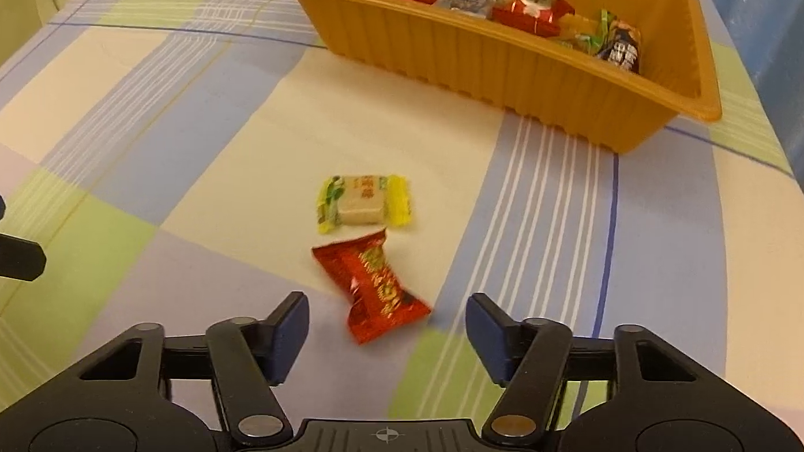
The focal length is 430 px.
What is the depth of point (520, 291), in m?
0.184
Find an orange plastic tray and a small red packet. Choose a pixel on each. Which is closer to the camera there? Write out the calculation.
Orange plastic tray: at (504, 66), depth ≈ 21.6 cm
Small red packet: at (357, 266), depth ≈ 17.5 cm
Comparison: 17.5 < 21.6
Closer to the camera: small red packet
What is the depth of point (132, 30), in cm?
35.4
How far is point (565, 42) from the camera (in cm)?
27.0
